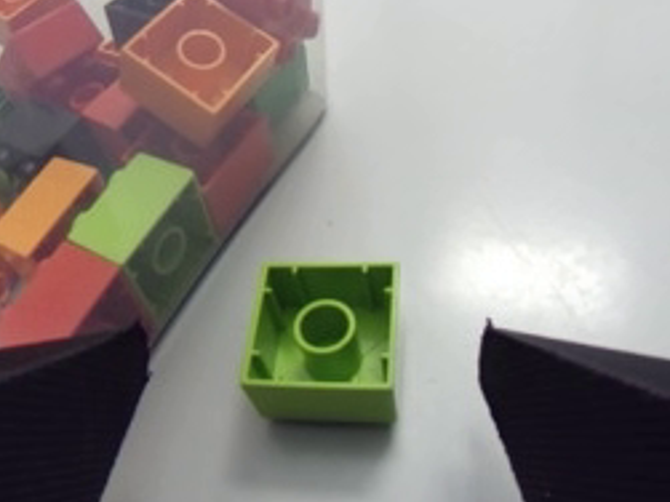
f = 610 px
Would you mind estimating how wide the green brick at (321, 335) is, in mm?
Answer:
Probably around 32 mm.
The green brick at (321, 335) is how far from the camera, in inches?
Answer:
Roughly 5.3 in.
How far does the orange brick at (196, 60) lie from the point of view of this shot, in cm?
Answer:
13.6 cm or so.
